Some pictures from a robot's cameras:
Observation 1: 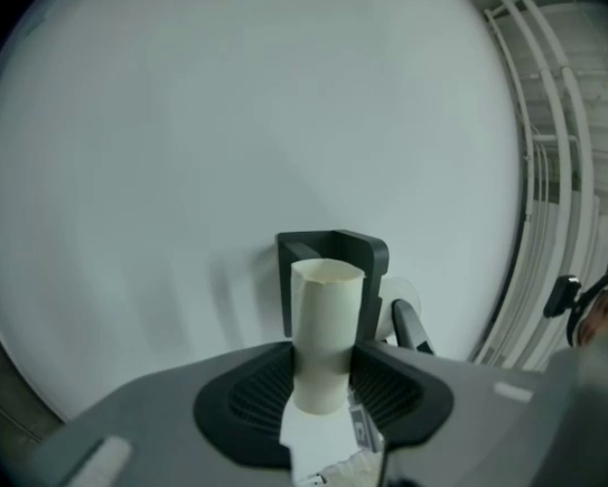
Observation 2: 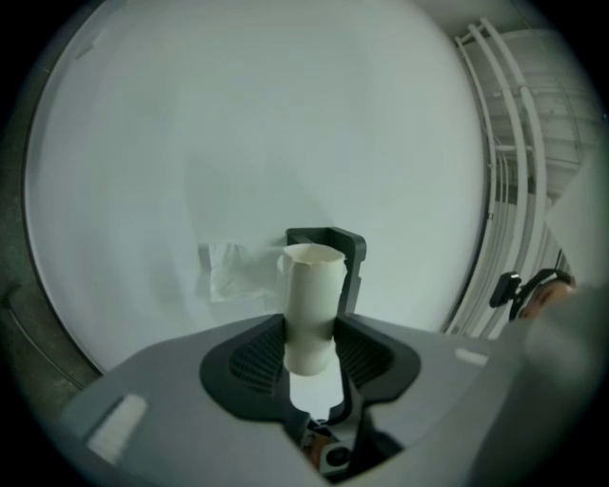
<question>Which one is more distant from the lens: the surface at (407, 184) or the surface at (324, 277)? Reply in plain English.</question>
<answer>The surface at (407, 184) is the more distant one.</answer>
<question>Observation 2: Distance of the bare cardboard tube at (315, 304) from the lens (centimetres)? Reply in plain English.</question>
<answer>The depth is 8 cm.</answer>
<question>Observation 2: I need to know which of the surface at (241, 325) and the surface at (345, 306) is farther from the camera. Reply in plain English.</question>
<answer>The surface at (345, 306), it's more distant.</answer>
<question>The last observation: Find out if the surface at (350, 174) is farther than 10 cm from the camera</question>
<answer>Yes.</answer>
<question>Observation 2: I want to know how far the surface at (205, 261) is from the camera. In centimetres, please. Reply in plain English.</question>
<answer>The surface at (205, 261) sits about 22 cm away.</answer>
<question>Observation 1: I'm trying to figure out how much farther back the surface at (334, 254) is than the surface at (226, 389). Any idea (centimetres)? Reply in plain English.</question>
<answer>Something like 18 cm.</answer>
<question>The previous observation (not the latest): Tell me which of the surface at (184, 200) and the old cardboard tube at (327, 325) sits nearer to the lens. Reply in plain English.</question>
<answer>Pretty sure it's the old cardboard tube at (327, 325).</answer>
